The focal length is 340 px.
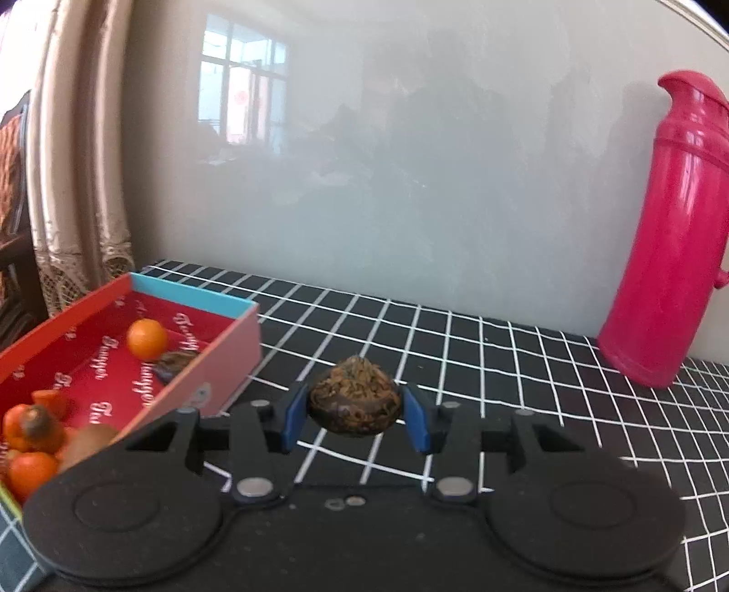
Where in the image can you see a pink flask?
[665,237]

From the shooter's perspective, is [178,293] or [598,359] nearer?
[178,293]

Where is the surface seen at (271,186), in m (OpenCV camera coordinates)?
(-0.120, -0.174, 0.448)

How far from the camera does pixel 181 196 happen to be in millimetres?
492

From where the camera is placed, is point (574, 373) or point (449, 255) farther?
point (449, 255)

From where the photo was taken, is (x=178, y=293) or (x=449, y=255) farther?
(x=449, y=255)

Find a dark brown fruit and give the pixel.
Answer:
(176, 362)

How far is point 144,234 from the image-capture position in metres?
0.55

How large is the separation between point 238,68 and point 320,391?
48.7cm

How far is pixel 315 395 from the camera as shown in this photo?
116mm

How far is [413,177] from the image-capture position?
15.59 inches

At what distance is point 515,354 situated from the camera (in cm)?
34.5

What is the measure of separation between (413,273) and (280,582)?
43.1cm

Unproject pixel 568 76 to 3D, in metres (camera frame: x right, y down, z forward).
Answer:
(0.261, -0.287, 0.280)

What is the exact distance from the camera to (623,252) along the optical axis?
35.0 centimetres

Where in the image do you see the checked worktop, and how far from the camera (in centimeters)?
(501,364), 32.7 centimeters

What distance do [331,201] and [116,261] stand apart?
1.330 feet

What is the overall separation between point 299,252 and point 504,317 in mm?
304

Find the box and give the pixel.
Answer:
(237, 337)

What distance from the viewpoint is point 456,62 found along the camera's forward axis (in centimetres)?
31.6

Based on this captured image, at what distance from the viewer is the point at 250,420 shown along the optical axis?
0.271 feet
